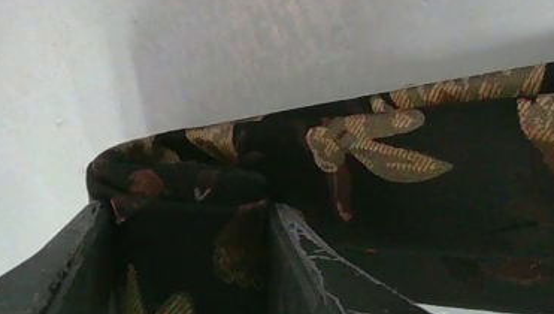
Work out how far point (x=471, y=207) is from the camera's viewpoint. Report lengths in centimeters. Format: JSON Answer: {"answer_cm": 13.3}
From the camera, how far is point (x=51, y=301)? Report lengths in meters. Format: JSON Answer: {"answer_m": 0.086}
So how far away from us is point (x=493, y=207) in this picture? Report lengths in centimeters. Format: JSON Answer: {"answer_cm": 13.0}
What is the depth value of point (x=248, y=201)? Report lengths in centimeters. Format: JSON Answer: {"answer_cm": 13.5}
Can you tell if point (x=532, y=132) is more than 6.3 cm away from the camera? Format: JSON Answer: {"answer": true}
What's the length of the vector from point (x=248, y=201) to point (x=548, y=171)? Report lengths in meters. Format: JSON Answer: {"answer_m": 0.057}
